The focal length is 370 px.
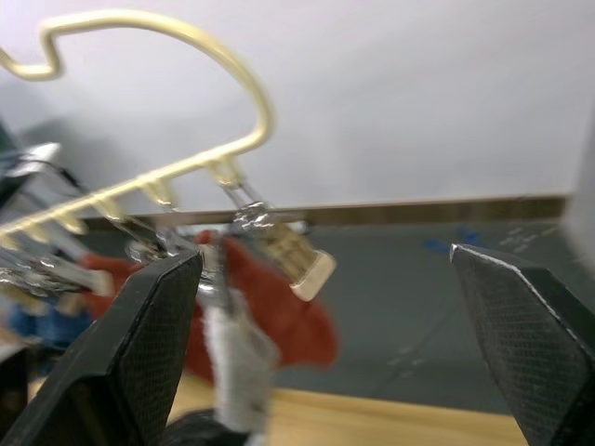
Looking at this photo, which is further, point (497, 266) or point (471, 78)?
point (471, 78)

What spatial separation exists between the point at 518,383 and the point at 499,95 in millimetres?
906

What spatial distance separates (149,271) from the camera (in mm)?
80

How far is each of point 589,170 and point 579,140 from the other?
7.8 cm

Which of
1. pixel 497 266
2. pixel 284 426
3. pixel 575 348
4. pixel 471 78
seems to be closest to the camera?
pixel 575 348

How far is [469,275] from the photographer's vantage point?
0.310ft

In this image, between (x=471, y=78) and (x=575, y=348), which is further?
(x=471, y=78)

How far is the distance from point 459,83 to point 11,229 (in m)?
0.87

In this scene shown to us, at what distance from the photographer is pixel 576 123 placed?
81.6cm

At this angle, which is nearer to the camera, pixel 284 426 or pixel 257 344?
pixel 257 344

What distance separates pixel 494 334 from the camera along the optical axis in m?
0.08

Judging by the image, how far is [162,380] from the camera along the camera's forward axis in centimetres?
7.3

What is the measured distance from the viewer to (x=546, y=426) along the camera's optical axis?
66 mm

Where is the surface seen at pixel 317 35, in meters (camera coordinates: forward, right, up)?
(0.806, 0.046, 0.413)

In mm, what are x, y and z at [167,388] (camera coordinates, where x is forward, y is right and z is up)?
(77, -28, -36)

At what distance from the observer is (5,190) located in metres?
0.94

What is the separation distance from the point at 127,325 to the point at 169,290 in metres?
0.01

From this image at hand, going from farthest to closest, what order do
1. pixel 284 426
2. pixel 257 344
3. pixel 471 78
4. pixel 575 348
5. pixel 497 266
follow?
pixel 471 78, pixel 284 426, pixel 257 344, pixel 497 266, pixel 575 348

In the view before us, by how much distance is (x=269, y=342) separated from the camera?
0.17 metres

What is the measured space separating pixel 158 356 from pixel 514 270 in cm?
7.6

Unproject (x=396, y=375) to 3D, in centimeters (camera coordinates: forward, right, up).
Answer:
(87.8, 24.3, -38.1)

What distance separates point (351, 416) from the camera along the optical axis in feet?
1.03
